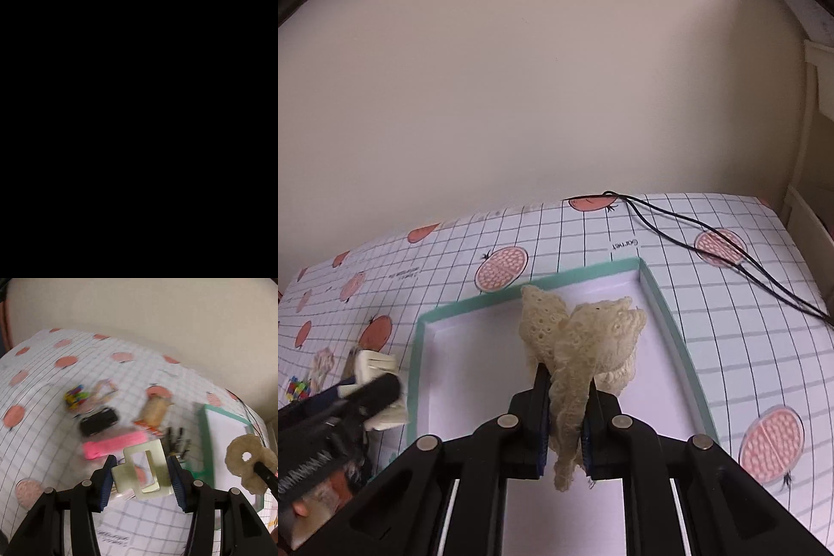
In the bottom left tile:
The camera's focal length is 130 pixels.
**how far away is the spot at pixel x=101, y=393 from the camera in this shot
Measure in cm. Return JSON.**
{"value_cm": 29.6}

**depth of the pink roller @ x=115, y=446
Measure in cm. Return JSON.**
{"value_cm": 21.7}

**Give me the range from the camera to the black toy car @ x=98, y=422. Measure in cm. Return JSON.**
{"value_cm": 22.8}

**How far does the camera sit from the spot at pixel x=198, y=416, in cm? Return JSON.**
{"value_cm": 31.8}

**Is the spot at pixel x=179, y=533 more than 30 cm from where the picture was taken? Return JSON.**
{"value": false}

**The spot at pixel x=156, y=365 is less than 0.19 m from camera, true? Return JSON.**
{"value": false}

